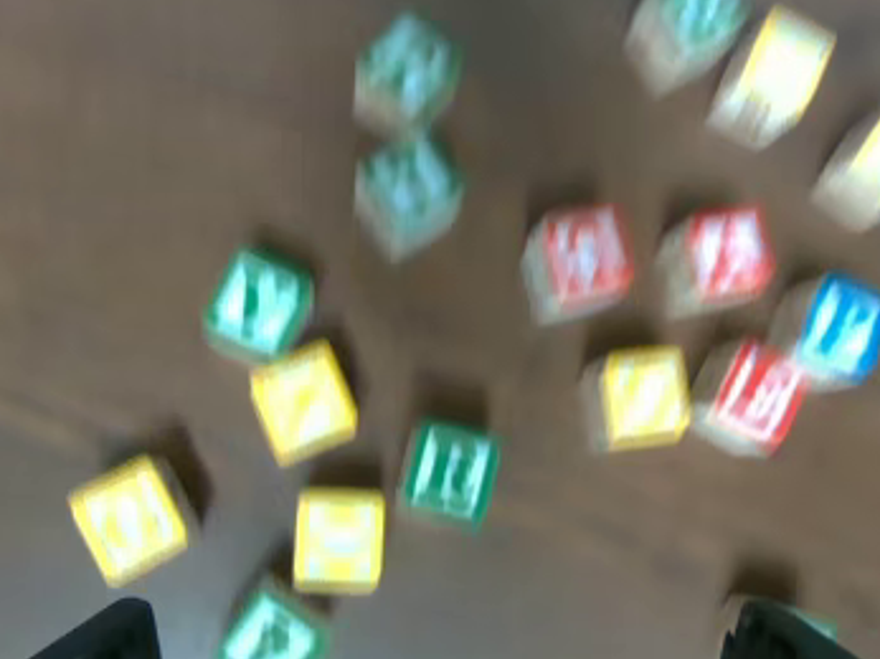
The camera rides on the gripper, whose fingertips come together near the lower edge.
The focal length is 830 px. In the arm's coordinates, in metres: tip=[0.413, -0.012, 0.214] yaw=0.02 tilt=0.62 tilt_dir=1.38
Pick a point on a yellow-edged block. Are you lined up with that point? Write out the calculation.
Yellow-edged block: pixel (642, 381)
Where the gripper would land, going straight down: (351, 536)
Gap right in the picture ≈ 0.105 m
Gap up in the picture ≈ 0.057 m
Picture right, in the arm's axes = (cos(yaw), sin(yaw)) = (cos(0.02), sin(0.02)) = (1.000, 0.020)
Picture up, in the arm's axes = (-sin(yaw), cos(yaw)) = (-0.020, 1.000)
Move = gap right * picture right + gap up * picture up = 0.105 * (1.000, 0.020) + 0.057 * (-0.020, 1.000) = (0.104, 0.059) m
Target = tip + move = (0.413, -0.012) + (0.104, 0.059) = (0.517, 0.047) m
Length of the move = sqrt(0.104^2 + 0.059^2) = 0.120 m
Lined up (within 0.02 m)? 0.120 >= 0.02, so no
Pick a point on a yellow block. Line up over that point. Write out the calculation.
Yellow block: pixel (343, 510)
Where the gripper would land, going straight down: (351, 536)
Gap right in the picture ≈ -0.003 m
Gap up in the picture ≈ 0.009 m
Picture right, in the arm's axes = (cos(yaw), sin(yaw)) = (cos(0.02), sin(0.02)) = (1.000, 0.020)
Picture up, in the arm's axes = (-sin(yaw), cos(yaw)) = (-0.020, 1.000)
Move = gap right * picture right + gap up * picture up = -0.003 * (1.000, 0.020) + 0.009 * (-0.020, 1.000) = (-0.003, 0.009) m
Target = tip + move = (0.413, -0.012) + (-0.003, 0.009) = (0.410, -0.003) m
Length of the move = sqrt((-0.003)^2 + 0.009^2) = 0.009 m
Lined up before the move (within 0.02 m)? 0.009 < 0.02, so yes
